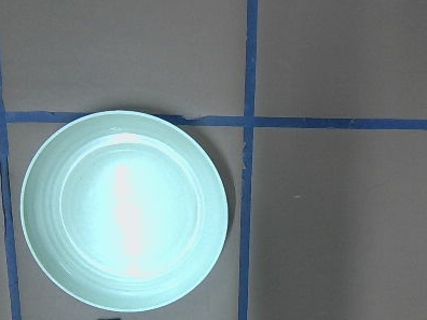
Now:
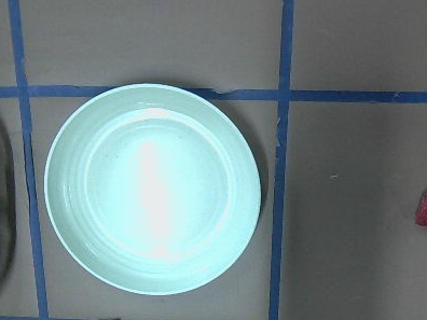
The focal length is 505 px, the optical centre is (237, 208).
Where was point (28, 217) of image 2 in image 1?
[4, 237]
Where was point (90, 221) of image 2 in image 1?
[64, 241]
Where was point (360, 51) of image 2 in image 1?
[318, 81]
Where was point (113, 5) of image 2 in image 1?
[88, 38]
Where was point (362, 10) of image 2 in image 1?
[320, 44]
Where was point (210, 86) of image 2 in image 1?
[179, 113]
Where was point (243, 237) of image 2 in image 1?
[211, 255]
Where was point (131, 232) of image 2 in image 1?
[104, 251]
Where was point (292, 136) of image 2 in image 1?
[257, 159]
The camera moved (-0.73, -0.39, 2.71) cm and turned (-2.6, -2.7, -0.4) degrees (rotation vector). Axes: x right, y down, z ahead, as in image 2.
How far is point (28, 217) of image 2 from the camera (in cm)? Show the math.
Match in image 1: (4, 237)
Lens distortion: small
With the camera's turn undone = (4, 237) rotated by (2.6, 2.7, 0.4) degrees = (32, 212)
Disparity in y = 212 - 217 = -5 px, too small to triangulate
Depth ≈ 49.3 cm
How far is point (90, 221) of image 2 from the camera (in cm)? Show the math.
Match in image 1: (64, 241)
Lens distortion: small
With the camera's turn undone = (64, 241) rotated by (2.6, 2.7, 0.4) degrees = (90, 217)
Disparity in y = 217 - 221 = -4 px, too small to triangulate
Depth ≈ 48.2 cm
